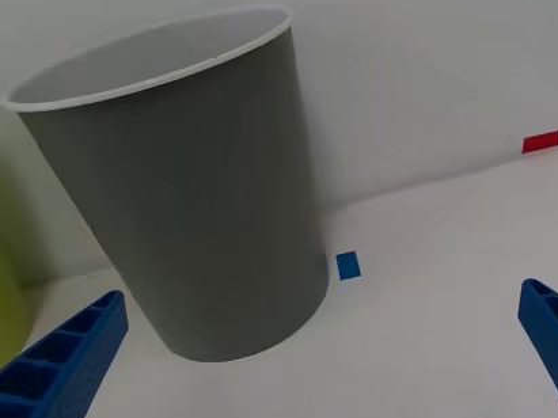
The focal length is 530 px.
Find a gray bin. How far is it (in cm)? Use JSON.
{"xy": [197, 167], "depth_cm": 32.4}
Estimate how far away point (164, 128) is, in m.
0.305
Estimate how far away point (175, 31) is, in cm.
47.1
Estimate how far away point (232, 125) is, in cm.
32.5
